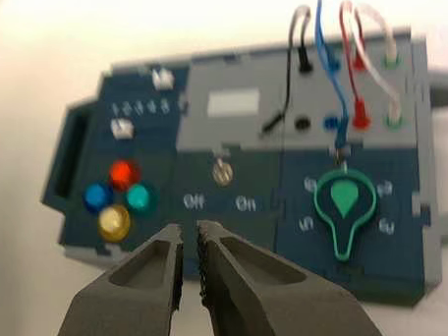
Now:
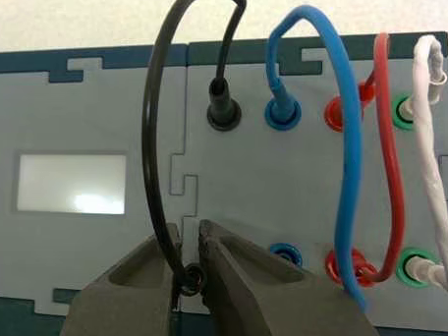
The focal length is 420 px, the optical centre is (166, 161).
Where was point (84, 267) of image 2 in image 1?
[237, 135]
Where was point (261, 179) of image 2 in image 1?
[322, 93]
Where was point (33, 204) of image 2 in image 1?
[215, 112]
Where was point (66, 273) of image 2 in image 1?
[228, 138]
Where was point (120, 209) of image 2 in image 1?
[255, 112]
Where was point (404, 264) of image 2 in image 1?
[388, 119]
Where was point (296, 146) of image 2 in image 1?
[339, 79]
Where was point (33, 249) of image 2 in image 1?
[213, 129]
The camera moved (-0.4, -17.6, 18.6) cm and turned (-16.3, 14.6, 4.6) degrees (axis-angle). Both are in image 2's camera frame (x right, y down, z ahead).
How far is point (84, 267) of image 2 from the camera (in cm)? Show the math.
Same point in image 1: (237, 135)
Lens distortion: small
Without the rotation = (237, 135) rotated by (16.3, -14.6, -4.6) degrees = (122, 8)
Parallax in y = 8 - 267 = -259 px
Pixels from centre = 8 - 161 = -153 px
Depth = (focal length · move down - pixels from centre · move ahead) / parallax = (420 · (-17.6) - (-153) · 18.6) / (-259) = (-7392 - (-2845.8)) / (-259) = -4546.2 / (-259) = 17.6 cm
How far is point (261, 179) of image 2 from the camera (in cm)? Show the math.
Same point in image 1: (322, 93)
Lens distortion: small
Without the rotation = (322, 93) rotated by (16.3, -14.6, -4.6) degrees = (206, -40)
Parallax in y = -40 - 179 = -219 px
Pixels from centre = -40 - 161 = -201 px
Depth = (focal length · move down - pixels from centre · move ahead) / parallax = (420 · (-17.6) - (-201) · 18.6) / (-219) = (-7392 - (-3738.6)) / (-219) = -3653.4 / (-219) = 16.7 cm
